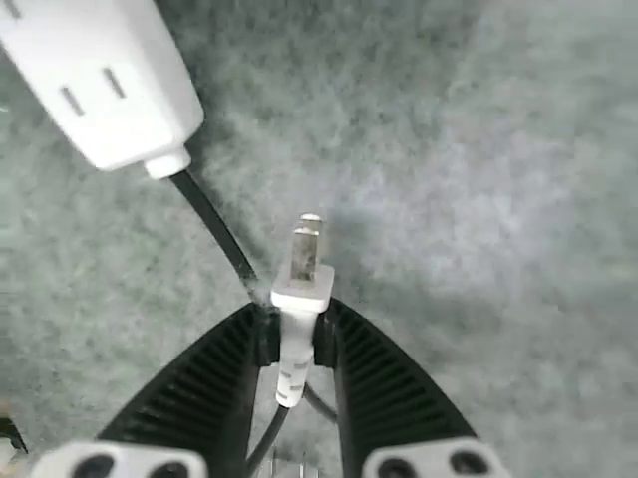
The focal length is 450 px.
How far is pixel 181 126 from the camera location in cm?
11.0

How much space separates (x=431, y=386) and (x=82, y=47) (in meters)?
0.106

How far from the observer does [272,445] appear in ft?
0.637

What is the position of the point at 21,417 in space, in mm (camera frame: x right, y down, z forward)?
(-133, 84, 206)

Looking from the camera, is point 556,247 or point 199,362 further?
point 556,247

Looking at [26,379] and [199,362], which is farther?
[26,379]

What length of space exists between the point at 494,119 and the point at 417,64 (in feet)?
0.082

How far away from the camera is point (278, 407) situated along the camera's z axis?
0.172m

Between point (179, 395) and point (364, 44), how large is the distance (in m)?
0.091

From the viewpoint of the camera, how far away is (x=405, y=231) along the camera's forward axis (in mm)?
136

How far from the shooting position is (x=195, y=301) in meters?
0.159

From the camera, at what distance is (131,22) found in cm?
9.8

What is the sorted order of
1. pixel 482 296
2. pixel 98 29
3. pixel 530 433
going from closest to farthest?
pixel 98 29, pixel 482 296, pixel 530 433

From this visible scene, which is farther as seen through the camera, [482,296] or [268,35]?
[482,296]

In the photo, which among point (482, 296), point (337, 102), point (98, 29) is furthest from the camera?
point (482, 296)

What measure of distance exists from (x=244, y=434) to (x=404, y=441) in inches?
1.27

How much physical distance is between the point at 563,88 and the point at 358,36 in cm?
5.2

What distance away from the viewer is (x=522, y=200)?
0.127 metres

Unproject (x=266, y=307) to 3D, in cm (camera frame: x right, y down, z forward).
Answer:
(-1.3, 2.0, 12.4)

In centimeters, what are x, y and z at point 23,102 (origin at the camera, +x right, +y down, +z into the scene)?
(-8.2, -3.8, 12.9)

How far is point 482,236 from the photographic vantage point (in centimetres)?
13.4

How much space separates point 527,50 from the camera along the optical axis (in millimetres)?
109

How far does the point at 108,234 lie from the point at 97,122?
0.165 ft
